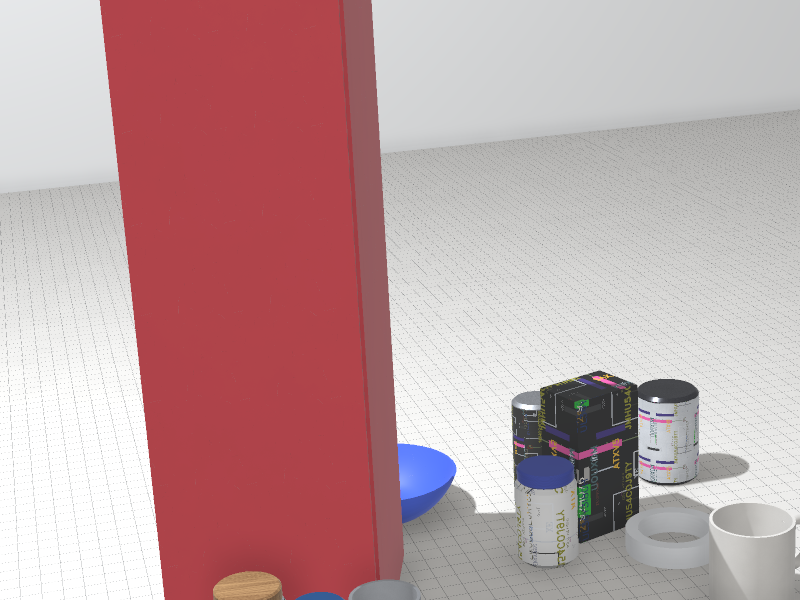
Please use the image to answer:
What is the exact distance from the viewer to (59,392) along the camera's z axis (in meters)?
2.302

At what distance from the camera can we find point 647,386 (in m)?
1.884

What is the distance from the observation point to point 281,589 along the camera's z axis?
4.768 feet

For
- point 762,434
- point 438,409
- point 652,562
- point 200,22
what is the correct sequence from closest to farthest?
1. point 200,22
2. point 652,562
3. point 762,434
4. point 438,409

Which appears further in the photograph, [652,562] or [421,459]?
[421,459]

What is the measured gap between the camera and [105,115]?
3608mm

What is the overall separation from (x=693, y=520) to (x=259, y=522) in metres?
0.522

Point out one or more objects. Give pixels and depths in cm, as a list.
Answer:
- can [668,432]: 185.1 cm
- box [596,446]: 172.2 cm

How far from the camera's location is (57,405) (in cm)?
225.0

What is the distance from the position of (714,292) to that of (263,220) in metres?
1.354

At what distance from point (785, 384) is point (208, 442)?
99.9 cm

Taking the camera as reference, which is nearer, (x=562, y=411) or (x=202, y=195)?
(x=202, y=195)

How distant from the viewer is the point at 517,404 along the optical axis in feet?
5.867

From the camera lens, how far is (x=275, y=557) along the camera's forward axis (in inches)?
58.79

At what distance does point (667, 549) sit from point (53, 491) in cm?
76.5

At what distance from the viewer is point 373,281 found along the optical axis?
1.511 meters

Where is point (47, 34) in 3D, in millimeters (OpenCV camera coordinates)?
(-782, -589, 3528)

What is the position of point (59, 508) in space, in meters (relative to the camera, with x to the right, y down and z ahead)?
(-0.409, 0.250, 1.907)
